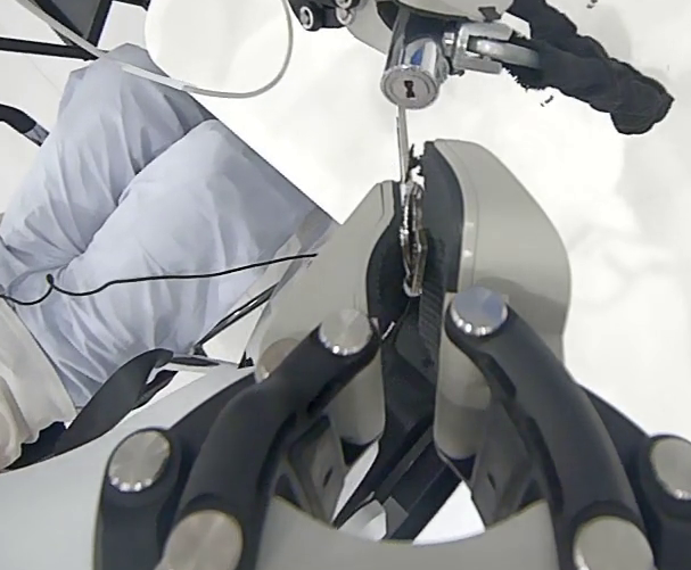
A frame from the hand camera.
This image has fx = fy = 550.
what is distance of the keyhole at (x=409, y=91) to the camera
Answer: That's 16.4 cm.
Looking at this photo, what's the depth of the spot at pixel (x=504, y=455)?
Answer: Looks like 8.2 cm.
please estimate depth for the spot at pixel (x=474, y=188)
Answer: I'd estimate 10.5 cm.
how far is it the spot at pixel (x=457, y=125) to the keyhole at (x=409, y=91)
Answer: I'd say 31.1 cm.
